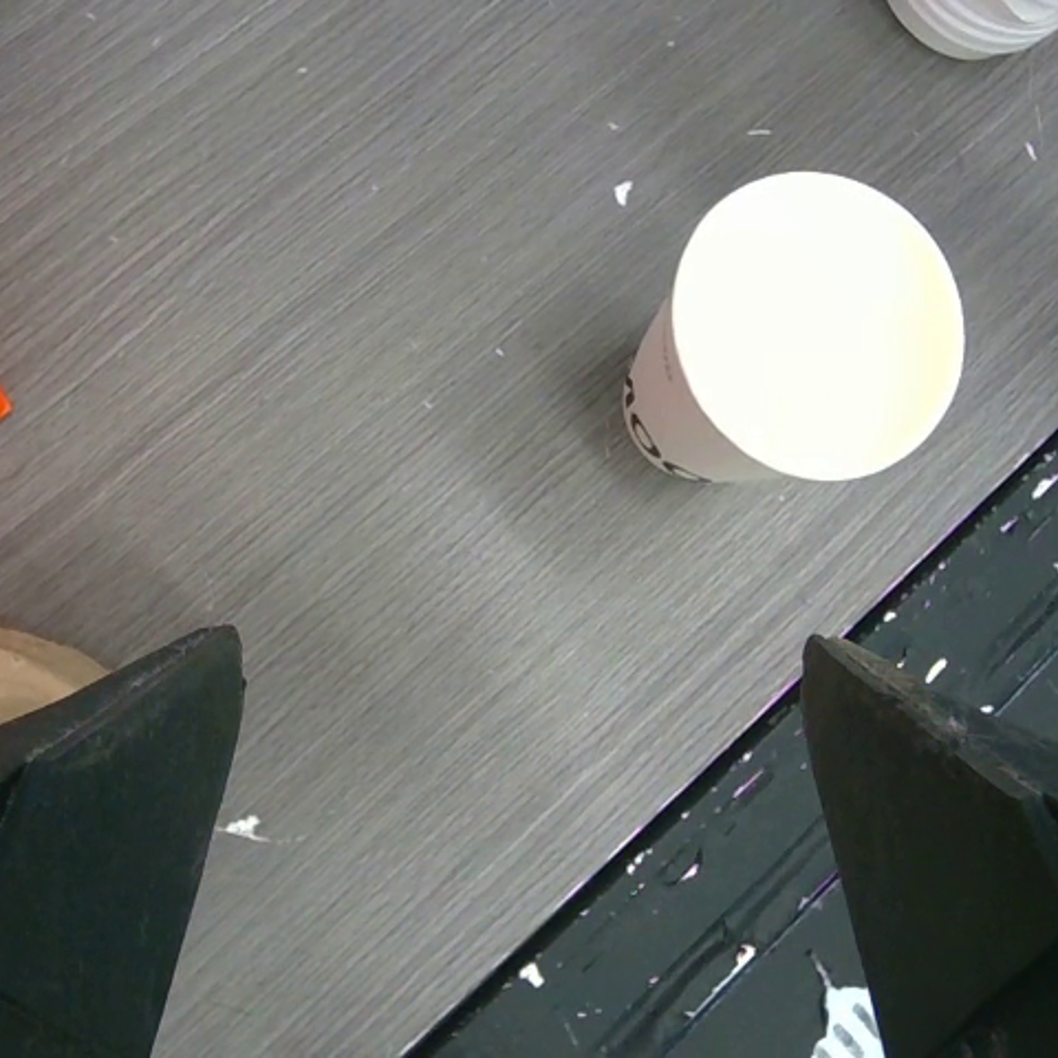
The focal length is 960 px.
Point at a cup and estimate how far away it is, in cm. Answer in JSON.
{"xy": [799, 362], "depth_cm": 26.6}
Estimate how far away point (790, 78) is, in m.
0.394
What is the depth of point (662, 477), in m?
0.372
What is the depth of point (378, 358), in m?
0.358
